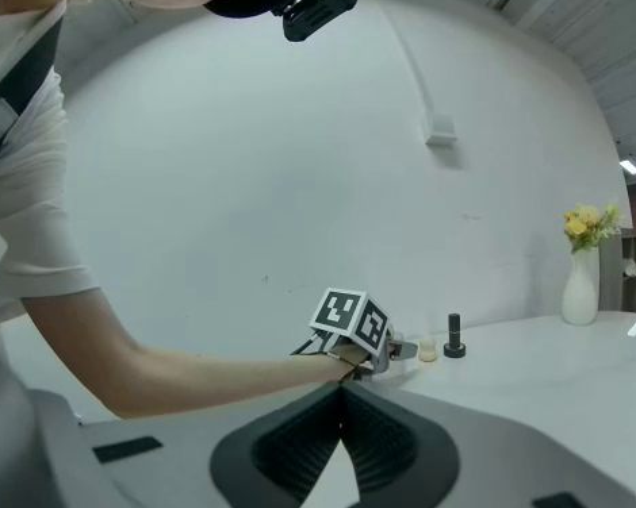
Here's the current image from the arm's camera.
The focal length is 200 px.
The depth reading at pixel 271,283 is 19.7 in.
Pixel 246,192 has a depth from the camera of 20.3 in.
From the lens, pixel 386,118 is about 20.5 in away.
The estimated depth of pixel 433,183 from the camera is 20.0 in.
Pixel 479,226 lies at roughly 19.6 in from the camera.
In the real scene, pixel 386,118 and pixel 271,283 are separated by 22.0 in, point to point.
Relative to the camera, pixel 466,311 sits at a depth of 19.1 in.
